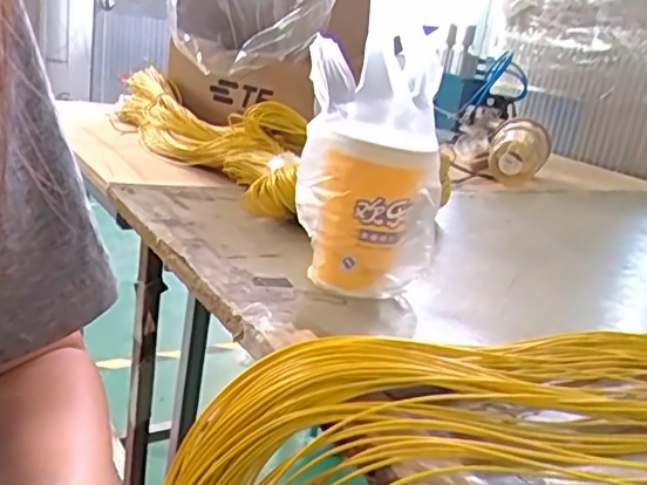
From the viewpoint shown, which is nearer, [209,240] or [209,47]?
[209,240]

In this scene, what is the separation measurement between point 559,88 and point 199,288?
1317 millimetres

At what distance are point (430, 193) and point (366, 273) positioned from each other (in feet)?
0.262

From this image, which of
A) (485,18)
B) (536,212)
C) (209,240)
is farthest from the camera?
(485,18)

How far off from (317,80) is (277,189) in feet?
0.483

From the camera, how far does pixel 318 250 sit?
525 millimetres

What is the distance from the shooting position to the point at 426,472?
1.026ft

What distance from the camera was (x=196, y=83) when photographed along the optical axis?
114.0cm

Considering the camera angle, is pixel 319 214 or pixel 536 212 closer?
pixel 319 214

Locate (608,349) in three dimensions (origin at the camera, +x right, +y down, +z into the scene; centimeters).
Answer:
(21.2, 8.0, 48.9)

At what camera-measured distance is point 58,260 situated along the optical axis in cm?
29.7

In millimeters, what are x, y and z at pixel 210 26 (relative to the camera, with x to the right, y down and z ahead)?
(-176, -336, 1023)

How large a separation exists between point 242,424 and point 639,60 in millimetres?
1341

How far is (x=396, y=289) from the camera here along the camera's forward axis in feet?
1.709

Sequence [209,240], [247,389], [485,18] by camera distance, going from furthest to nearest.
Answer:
[485,18] → [209,240] → [247,389]

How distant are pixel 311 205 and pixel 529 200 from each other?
58.7 cm

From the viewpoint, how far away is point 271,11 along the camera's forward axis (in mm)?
1015

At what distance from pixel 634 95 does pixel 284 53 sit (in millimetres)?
829

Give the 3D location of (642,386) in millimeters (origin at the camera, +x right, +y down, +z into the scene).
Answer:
(219, 98, 451)

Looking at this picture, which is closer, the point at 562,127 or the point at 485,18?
the point at 562,127

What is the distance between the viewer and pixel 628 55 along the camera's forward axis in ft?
4.669

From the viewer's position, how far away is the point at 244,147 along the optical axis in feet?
2.686

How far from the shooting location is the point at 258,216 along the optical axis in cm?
67.1
